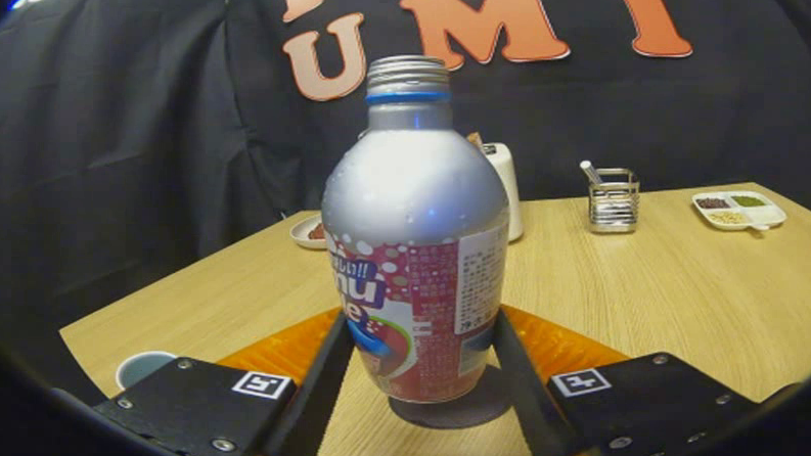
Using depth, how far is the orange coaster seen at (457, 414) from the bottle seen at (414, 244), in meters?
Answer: 0.202 m
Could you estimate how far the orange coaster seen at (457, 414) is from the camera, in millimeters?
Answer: 190 mm
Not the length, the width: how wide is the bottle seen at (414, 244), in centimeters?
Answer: 6.4 cm
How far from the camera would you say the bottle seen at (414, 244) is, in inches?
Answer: 3.8 in
